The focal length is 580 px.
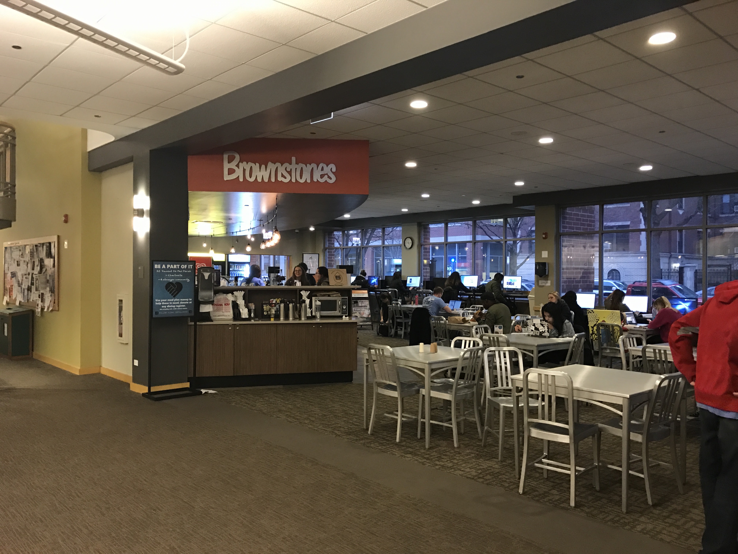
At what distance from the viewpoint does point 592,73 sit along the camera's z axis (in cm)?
521

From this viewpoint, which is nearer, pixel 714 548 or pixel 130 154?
pixel 714 548

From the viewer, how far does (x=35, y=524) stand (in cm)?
343

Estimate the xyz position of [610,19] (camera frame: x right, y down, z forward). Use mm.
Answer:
(1384, -1470, 3334)

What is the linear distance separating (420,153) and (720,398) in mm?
6436

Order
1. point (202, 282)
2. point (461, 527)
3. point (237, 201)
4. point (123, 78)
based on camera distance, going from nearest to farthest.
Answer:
point (461, 527) < point (123, 78) < point (202, 282) < point (237, 201)

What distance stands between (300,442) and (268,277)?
29.1 ft

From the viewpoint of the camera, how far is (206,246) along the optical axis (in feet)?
70.2

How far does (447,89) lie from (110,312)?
551 centimetres

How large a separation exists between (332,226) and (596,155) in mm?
12507

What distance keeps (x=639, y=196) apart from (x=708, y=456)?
379 inches

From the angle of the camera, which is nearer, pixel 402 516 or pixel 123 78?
pixel 402 516

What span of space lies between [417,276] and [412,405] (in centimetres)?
1085

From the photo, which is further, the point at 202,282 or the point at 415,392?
the point at 202,282

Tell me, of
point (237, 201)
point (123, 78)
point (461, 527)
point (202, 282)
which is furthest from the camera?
point (237, 201)

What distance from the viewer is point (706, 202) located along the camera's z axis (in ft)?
35.5

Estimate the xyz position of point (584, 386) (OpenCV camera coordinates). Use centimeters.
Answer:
(143, 73, 388)

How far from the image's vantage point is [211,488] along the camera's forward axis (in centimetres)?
400

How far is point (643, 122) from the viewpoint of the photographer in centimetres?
682

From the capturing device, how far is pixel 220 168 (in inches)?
297

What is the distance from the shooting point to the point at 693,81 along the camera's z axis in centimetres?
540

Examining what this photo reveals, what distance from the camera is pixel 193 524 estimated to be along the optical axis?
3.43m

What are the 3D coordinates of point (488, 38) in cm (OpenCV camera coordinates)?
(73, -147, 359)
